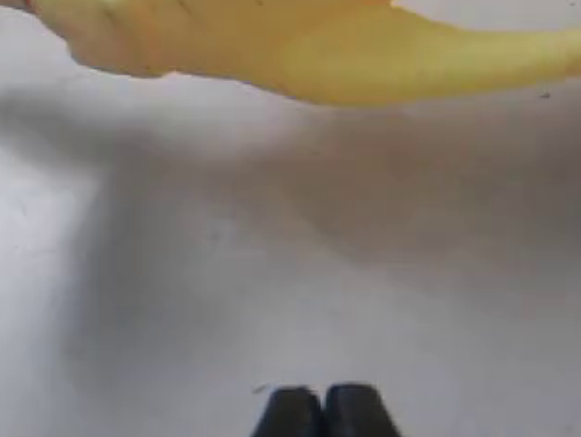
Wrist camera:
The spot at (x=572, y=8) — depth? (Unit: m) approx. 0.327 metres
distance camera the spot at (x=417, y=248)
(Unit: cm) approx. 30.8 centimetres
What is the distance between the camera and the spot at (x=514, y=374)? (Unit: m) approx. 0.276 metres
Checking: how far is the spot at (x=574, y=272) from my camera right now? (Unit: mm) approx. 283 millimetres
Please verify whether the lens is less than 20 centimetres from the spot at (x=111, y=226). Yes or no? no
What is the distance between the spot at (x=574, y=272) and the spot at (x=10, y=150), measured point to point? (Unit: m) approx. 0.247 metres
